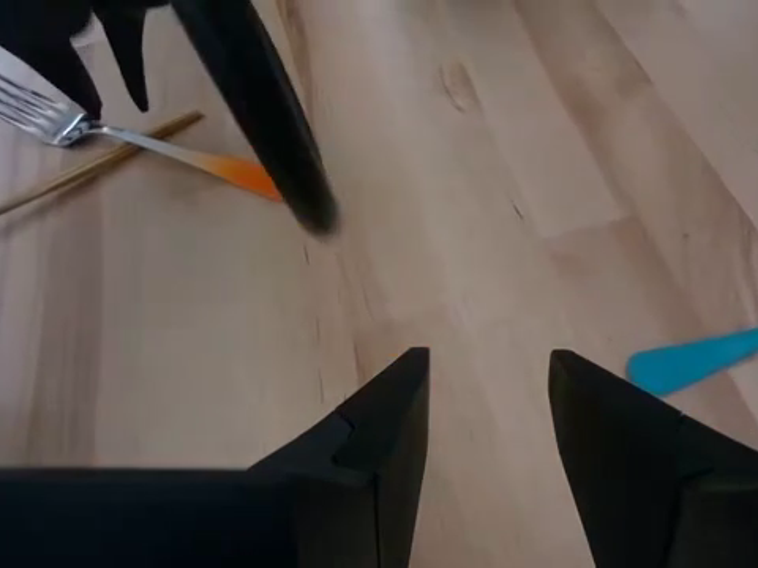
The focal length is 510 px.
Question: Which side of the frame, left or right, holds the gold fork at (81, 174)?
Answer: left

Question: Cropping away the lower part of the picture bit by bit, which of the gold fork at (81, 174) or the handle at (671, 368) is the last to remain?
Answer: the gold fork

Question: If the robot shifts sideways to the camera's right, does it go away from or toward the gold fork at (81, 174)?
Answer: away from

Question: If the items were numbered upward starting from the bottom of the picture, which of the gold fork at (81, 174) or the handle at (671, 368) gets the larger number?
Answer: the gold fork

